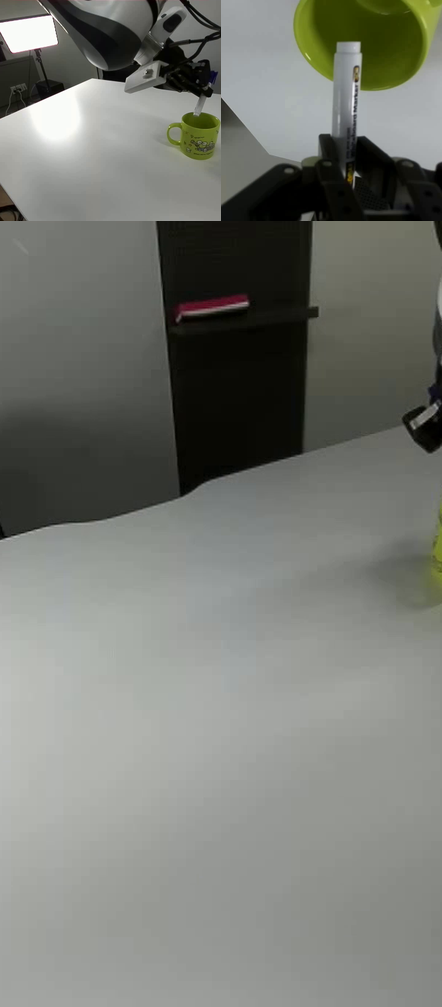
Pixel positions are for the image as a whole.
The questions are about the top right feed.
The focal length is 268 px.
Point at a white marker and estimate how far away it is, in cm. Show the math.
Location: (346, 83)
Edge pixels: (332, 113), (356, 114)
Size in the image = √((356 − 332)² + (114 − 113)²) = 24 px
Real size ≈ 1.4 cm
Depth = focal length × real size / size in the image = 268 × 1.4 / 24 = 15.6 cm
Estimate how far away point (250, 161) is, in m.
1.03
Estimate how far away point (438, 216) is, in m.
0.09
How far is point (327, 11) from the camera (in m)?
0.21
